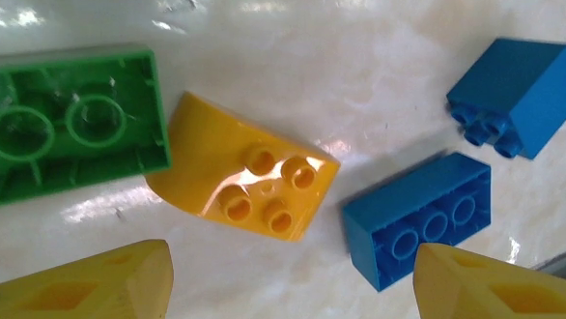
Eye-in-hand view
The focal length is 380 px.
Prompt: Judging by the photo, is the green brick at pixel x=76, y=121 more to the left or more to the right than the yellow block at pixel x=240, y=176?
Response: Left

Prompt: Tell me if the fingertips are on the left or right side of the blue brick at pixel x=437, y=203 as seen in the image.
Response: Left

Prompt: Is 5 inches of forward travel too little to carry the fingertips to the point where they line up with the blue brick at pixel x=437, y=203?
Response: No

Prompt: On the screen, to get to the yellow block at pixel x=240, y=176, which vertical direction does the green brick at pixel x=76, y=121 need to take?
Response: Down

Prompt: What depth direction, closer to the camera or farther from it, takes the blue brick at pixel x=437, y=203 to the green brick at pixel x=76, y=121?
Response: Closer

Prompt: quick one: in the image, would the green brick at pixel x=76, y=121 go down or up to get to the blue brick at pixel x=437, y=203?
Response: Down

